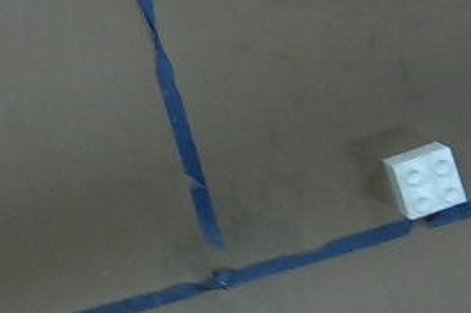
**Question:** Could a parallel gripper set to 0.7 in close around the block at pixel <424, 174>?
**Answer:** no

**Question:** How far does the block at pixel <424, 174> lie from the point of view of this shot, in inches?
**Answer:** 17.3

